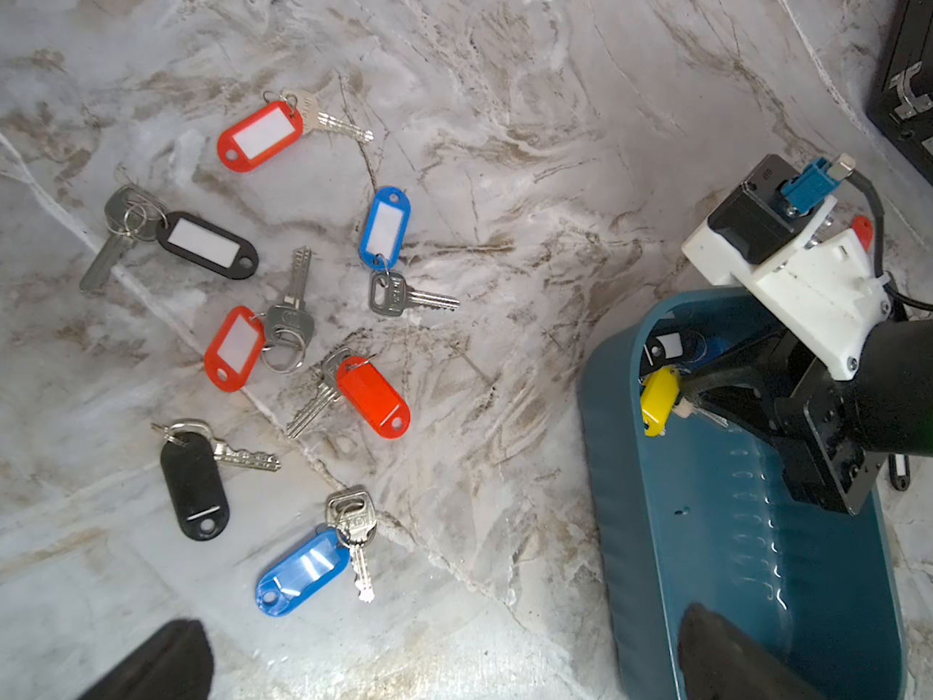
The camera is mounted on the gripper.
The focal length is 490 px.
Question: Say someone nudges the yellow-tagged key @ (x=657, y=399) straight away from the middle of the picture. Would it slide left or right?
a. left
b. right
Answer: b.

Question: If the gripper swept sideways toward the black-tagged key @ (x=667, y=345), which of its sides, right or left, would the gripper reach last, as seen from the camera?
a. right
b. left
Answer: a.

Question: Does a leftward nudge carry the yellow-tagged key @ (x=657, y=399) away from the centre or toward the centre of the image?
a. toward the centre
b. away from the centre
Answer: a.

